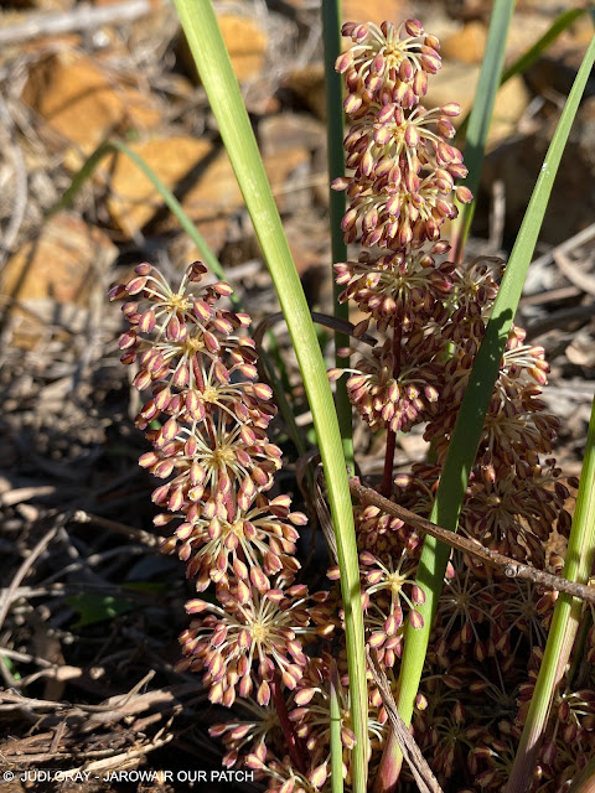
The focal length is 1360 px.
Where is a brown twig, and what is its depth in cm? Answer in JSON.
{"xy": [118, 528], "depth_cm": 32.1}
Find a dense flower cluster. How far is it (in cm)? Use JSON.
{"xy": [218, 486], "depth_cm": 24.0}
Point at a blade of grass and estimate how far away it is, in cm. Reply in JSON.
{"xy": [200, 247], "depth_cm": 32.4}
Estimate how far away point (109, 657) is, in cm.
32.3
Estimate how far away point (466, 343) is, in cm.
25.3
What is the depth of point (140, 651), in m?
0.321
